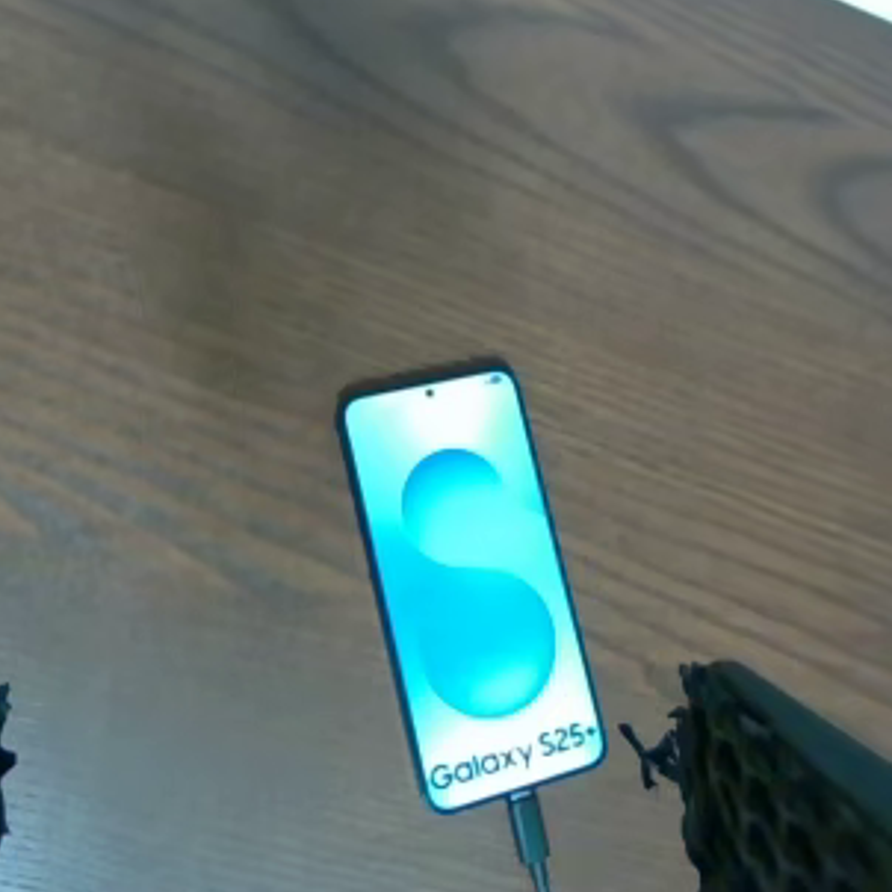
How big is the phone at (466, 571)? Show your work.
Actual size ≈ 15.9 cm
Opposite edges: (419, 374), (519, 788)
Apparent size = √((519 − 419)² + (788 − 374)²) = 426 px
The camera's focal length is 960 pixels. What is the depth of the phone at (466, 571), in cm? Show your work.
Depth = focal length × actual size ÷ apparent size = 960 × 15.9 ÷ 426 = 35.8 cm
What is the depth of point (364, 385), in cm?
37.9
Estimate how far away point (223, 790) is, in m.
0.34
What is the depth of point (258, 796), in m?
0.34
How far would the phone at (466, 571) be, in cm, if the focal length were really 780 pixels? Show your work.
Depth = focal length × actual size ÷ apparent size = 780 × 15.9 ÷ 426 = 29.1 cm
